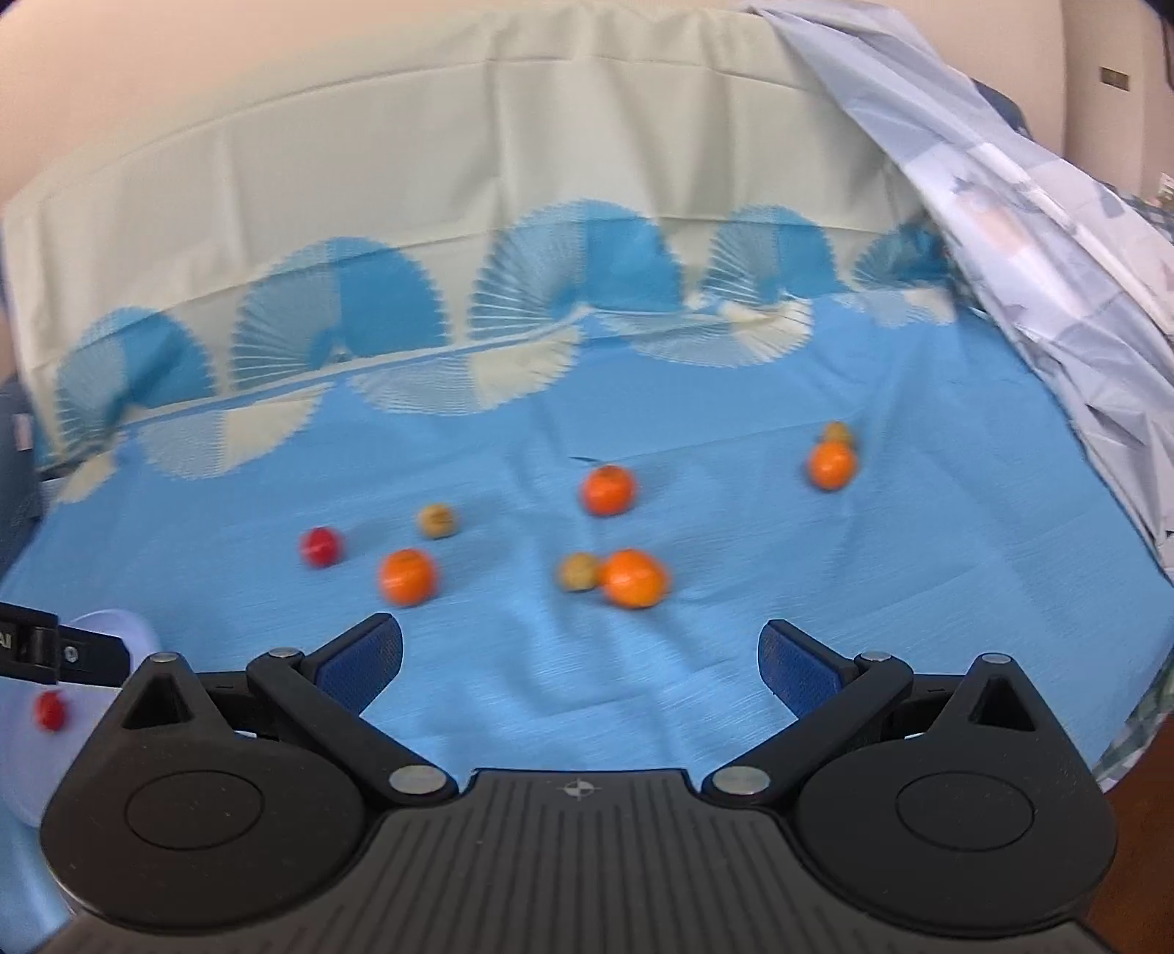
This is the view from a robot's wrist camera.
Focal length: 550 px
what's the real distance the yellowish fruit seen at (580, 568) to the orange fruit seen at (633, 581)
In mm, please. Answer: approx. 37 mm
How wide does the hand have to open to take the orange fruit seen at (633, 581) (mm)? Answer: approx. 40 mm
